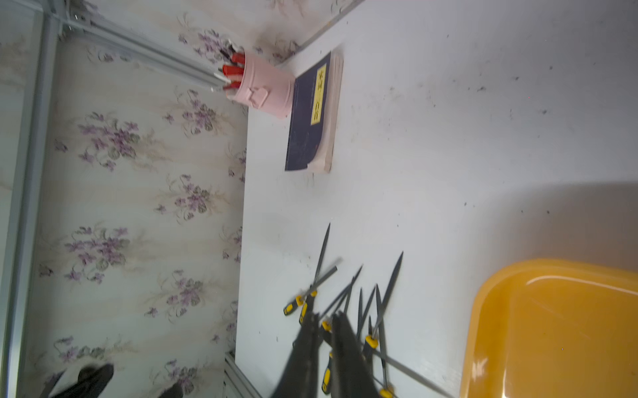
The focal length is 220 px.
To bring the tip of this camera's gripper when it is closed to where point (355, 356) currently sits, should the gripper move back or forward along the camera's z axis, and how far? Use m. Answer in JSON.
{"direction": "back", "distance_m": 0.026}

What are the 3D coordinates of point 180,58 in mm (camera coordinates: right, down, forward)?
(-360, -336, 576)

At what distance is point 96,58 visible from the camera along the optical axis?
1.627 feet

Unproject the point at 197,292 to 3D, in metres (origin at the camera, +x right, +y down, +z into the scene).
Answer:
(-0.338, 0.244, 0.616)

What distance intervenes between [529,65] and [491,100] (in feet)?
0.117

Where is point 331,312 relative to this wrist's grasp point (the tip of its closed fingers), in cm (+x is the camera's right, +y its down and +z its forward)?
(1.8, 12.0, 26.0)

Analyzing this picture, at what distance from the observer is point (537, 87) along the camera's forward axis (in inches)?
7.92

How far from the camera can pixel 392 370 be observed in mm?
279

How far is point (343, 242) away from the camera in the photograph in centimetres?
35.0

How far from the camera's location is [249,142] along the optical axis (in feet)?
2.079

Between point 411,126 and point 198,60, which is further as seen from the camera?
point 198,60

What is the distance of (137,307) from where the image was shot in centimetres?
53.6

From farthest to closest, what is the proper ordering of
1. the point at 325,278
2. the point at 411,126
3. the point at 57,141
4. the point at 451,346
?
1. the point at 57,141
2. the point at 325,278
3. the point at 411,126
4. the point at 451,346

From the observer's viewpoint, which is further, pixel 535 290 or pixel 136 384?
pixel 136 384

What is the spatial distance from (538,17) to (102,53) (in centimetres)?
76.6

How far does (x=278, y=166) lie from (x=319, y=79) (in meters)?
0.193

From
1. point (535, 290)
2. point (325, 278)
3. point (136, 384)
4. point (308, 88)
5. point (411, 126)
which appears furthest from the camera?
point (136, 384)

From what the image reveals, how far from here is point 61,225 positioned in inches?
18.22

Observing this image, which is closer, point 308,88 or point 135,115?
point 308,88

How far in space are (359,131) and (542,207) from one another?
22.3cm

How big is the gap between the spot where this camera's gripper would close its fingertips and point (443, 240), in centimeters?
20.4

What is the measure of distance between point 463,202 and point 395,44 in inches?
8.73

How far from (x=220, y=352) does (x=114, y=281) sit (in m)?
0.334

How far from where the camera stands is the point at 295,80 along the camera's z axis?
47.1 centimetres

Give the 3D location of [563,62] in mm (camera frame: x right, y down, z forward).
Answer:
(208, -108, 190)

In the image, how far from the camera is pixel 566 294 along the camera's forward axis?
0.583 feet

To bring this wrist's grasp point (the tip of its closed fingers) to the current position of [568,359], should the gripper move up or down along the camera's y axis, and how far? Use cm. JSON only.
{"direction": "down", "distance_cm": 6.8}
